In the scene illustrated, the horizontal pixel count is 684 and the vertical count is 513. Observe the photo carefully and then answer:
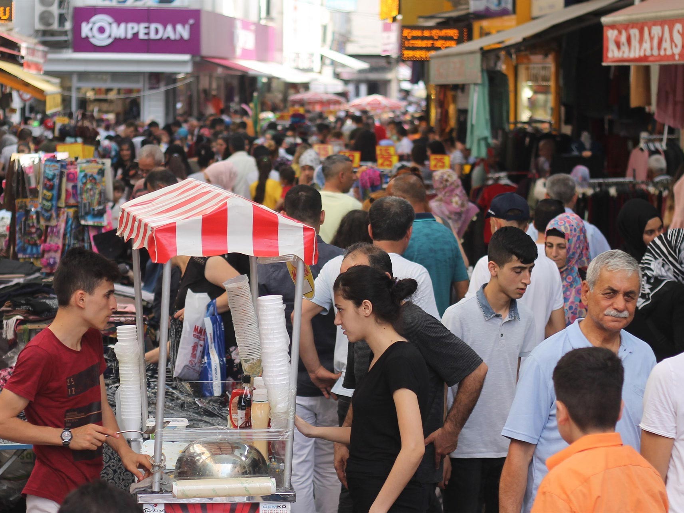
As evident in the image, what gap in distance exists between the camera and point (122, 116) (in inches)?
1259

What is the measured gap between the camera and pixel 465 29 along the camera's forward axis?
20713 mm

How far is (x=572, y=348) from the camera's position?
3413mm

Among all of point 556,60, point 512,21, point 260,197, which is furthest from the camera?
point 512,21

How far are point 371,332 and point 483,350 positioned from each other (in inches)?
42.4

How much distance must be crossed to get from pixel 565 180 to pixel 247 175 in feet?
20.1

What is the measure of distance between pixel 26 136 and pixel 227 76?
2664cm

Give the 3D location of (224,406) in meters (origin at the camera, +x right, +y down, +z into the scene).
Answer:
(-0.56, 0.72, 4.33)

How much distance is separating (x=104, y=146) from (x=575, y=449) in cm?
1381

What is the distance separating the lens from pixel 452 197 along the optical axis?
9074 mm

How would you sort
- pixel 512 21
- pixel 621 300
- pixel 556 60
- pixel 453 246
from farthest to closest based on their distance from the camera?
pixel 512 21
pixel 556 60
pixel 453 246
pixel 621 300

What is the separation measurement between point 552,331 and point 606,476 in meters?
2.78

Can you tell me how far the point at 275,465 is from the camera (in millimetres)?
3665

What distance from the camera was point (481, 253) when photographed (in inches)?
353

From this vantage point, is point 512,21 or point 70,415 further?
point 512,21

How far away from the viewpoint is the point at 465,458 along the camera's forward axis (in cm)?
443

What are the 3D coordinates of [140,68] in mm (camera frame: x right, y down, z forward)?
(-6851, -6368, 30477)

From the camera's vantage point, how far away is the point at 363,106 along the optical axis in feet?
124

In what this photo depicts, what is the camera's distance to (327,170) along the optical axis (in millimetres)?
8187

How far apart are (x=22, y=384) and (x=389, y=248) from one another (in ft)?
7.43

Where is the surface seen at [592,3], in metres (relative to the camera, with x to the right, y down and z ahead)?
(3.28, -3.31, 11.78)

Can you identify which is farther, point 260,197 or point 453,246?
point 260,197

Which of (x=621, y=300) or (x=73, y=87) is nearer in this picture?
(x=621, y=300)
